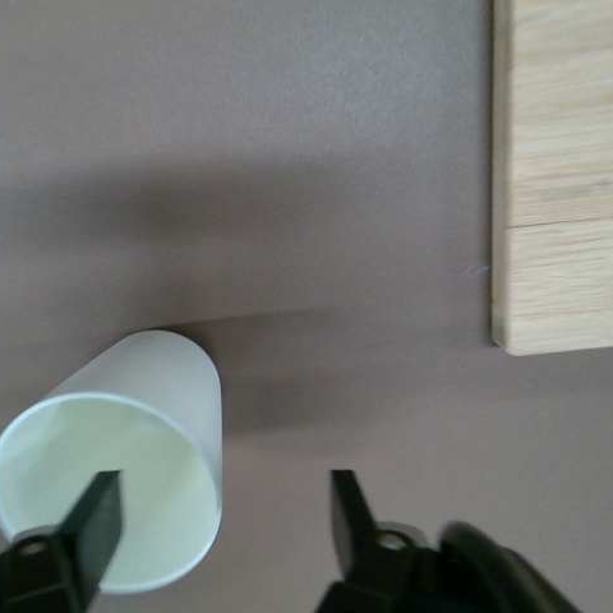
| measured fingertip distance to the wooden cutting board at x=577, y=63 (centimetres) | 19.2 |
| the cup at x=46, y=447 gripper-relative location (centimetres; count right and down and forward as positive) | -6.7, -0.6, +2.0 |
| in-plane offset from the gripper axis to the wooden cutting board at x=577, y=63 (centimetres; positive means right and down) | +12.5, -14.4 |
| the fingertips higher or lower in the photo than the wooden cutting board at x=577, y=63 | lower |
